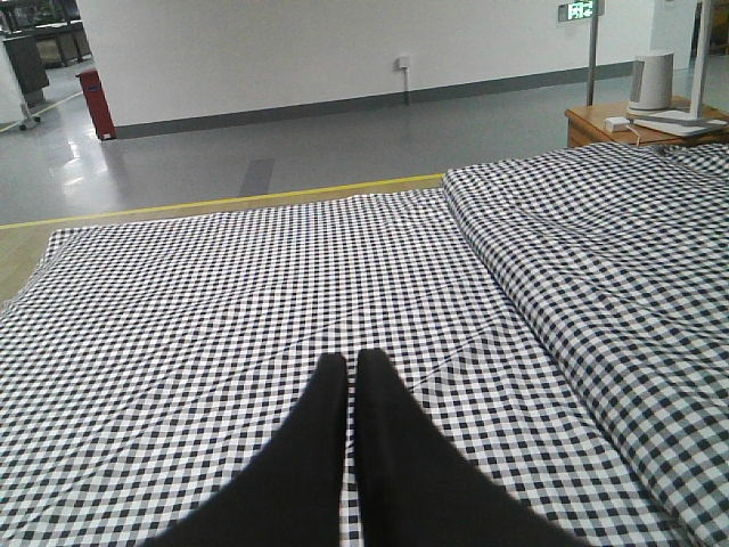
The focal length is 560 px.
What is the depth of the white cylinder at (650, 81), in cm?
171.8
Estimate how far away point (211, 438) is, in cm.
75.3
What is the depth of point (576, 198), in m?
1.154
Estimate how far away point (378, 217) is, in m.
1.370
